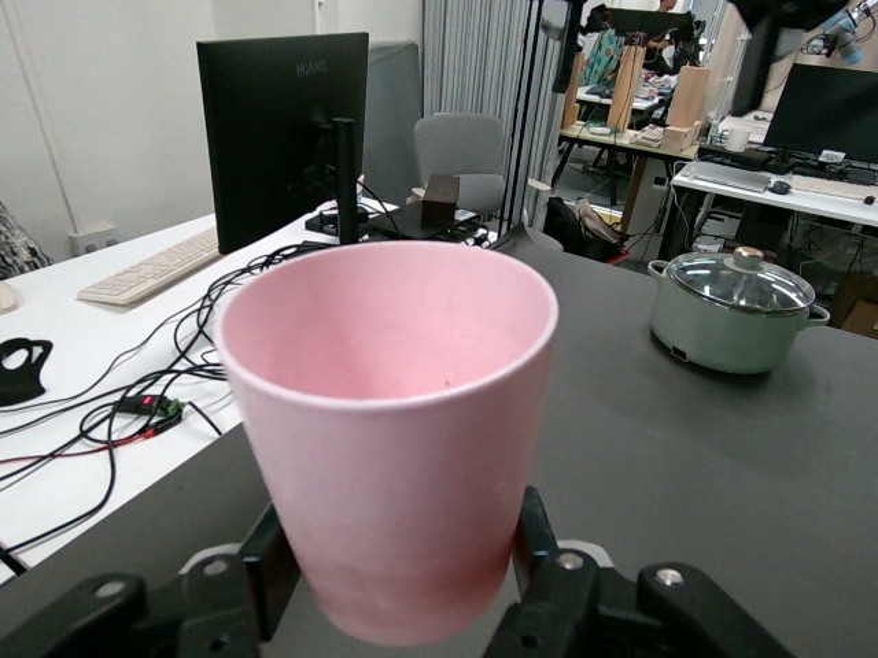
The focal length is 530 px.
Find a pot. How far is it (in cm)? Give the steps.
Location: (730, 314)
Opposite edges: (735, 251), (743, 372)
Size in the image = √((743 - 735)² + (372 - 251)²) = 121 px
Physical size ≈ 21.1 cm
Distance = focal length · physical size / size in the image = 530 · 21.1 / 121 = 92.4 cm
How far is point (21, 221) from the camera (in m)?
1.909
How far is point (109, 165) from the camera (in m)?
2.119
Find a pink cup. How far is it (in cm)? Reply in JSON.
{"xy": [386, 362], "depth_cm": 15.5}
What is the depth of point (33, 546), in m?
0.573
